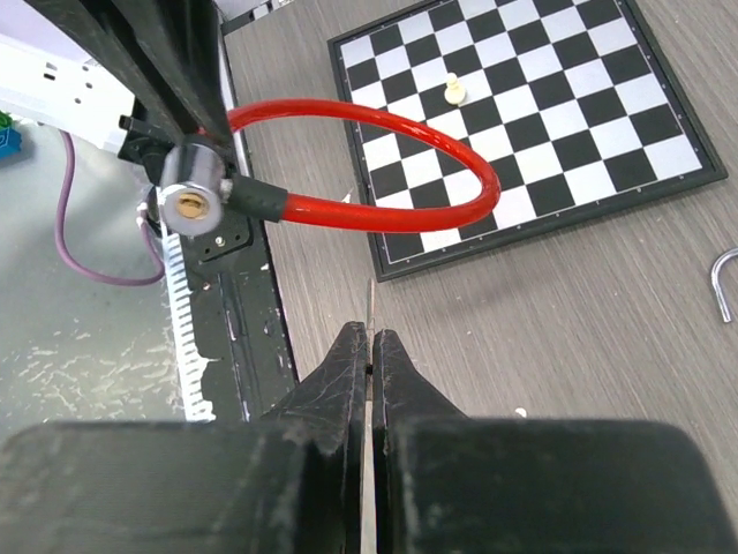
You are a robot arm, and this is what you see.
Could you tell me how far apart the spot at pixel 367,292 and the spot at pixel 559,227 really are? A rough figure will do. Estimated: 0.19m.
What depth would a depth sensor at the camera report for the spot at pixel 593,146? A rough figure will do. 0.45m from the camera.
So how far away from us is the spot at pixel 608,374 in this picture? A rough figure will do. About 0.41m.
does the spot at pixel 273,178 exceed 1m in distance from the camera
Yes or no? no
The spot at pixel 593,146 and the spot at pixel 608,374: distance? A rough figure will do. The distance is about 0.21m.
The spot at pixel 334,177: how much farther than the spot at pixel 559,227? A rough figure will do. Looks like 0.11m.
